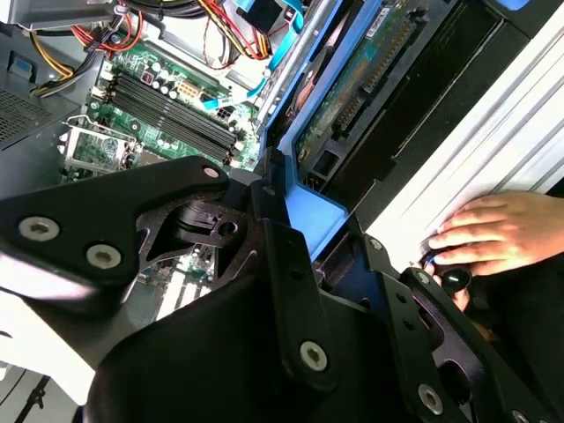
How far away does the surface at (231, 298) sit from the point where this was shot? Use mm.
78mm
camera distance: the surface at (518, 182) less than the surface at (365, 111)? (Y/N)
N
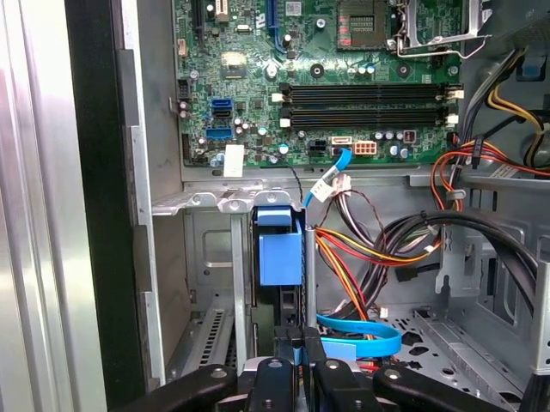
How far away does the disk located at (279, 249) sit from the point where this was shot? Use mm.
167mm
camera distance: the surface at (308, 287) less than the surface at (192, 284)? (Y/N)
Y
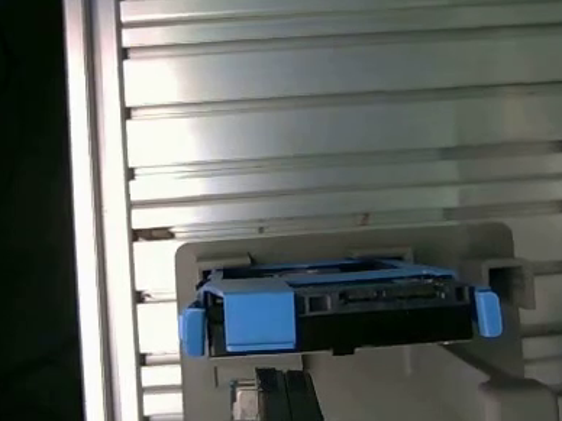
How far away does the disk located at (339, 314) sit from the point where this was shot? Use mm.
219mm
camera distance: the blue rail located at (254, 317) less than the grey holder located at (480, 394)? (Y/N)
Y
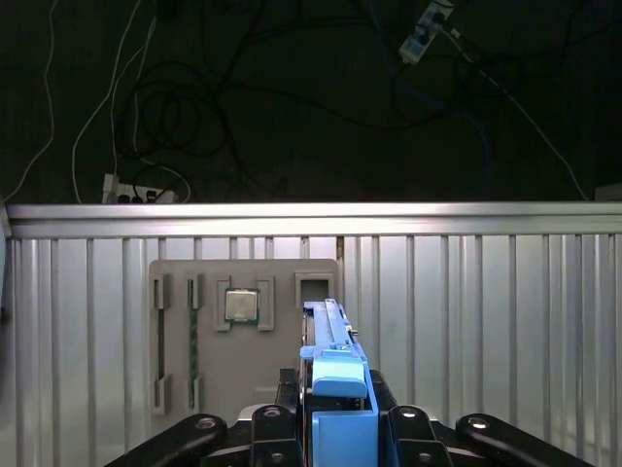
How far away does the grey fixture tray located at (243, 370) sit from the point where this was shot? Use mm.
417mm
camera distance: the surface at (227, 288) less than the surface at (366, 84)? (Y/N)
Y
